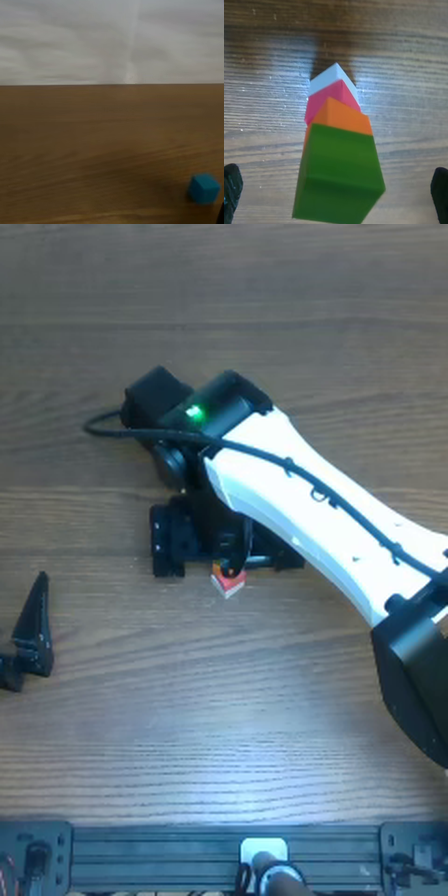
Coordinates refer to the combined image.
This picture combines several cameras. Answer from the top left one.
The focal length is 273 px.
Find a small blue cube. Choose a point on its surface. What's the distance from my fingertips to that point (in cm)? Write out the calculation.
Where the fingertips would meet: pixel (84, 217), depth ≈ 9.7 cm
Small blue cube: pixel (202, 188), depth ≈ 34.1 cm
Forward = object depth − fingertip depth = 34.1 − 9.7 = 24.4 cm
Right of the fingertips ≈ 14.9 cm
Down from the fingertips ≈ 5.4 cm
Total distance = √(forward² + right² + down²) = √(24.4² + 14.9² + 5.4²) = 29.1 cm
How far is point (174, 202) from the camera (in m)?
0.347
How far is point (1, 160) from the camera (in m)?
0.392
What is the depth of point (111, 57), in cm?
63.3
